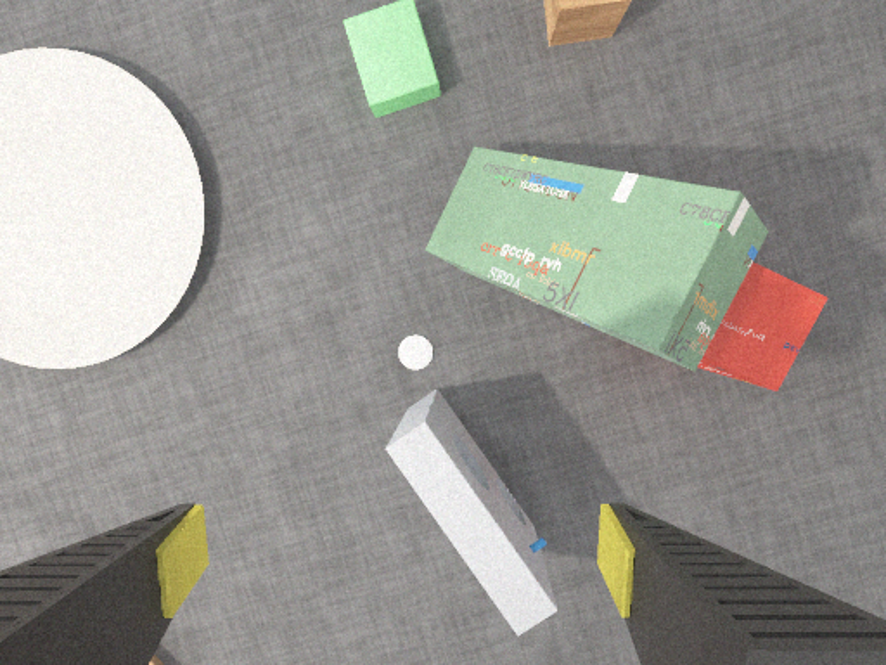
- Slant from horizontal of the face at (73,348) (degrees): 20 degrees
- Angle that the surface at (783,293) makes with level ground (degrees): 0 degrees
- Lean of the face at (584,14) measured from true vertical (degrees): 1 degree
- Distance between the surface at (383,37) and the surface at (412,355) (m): 0.214 metres
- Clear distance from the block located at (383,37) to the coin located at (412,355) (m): 0.156 metres
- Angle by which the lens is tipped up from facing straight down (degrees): 4 degrees
